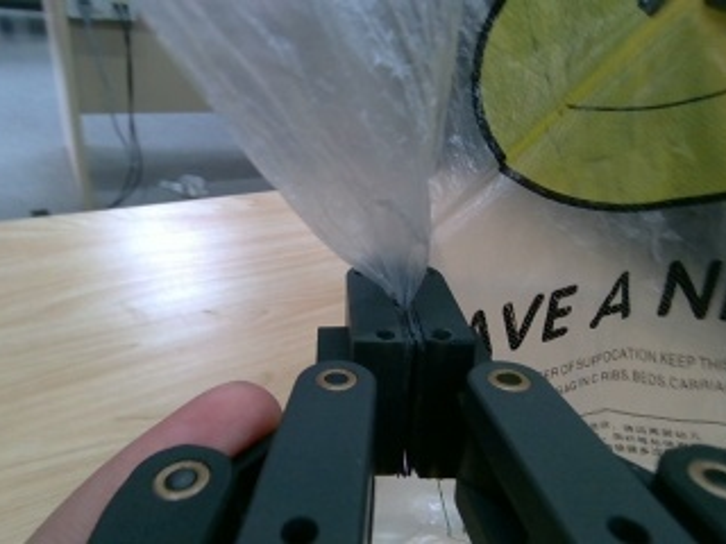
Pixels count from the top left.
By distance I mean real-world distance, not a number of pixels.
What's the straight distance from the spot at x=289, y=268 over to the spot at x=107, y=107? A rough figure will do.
about 127 cm
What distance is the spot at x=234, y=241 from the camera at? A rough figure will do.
about 46 cm
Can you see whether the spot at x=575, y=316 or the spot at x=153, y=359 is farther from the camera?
the spot at x=153, y=359
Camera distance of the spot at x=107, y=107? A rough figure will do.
about 140 cm
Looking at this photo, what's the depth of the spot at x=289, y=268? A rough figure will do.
about 44 cm
